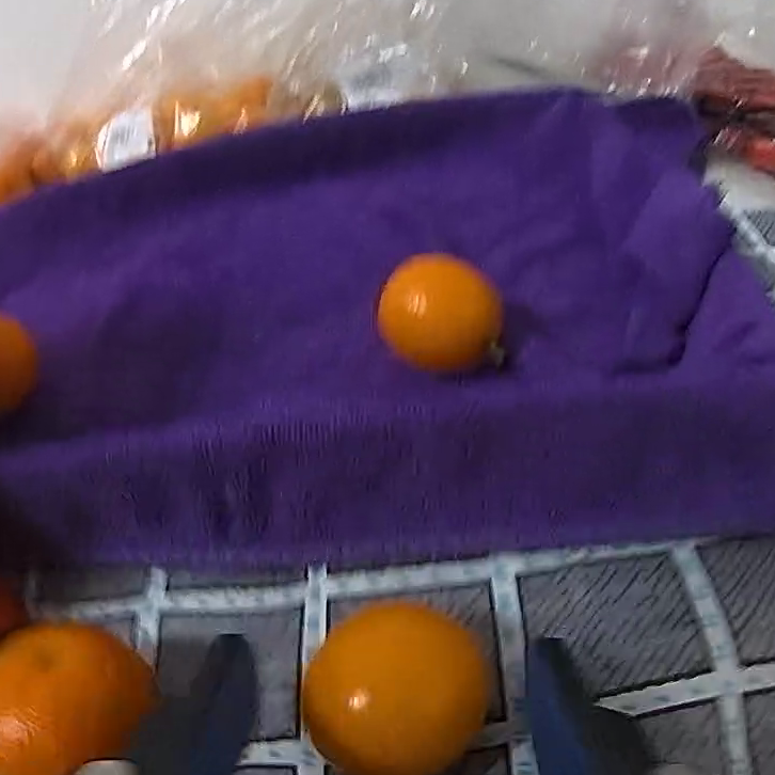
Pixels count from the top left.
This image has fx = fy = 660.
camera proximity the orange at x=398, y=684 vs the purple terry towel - the orange
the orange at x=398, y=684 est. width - 3.1 cm
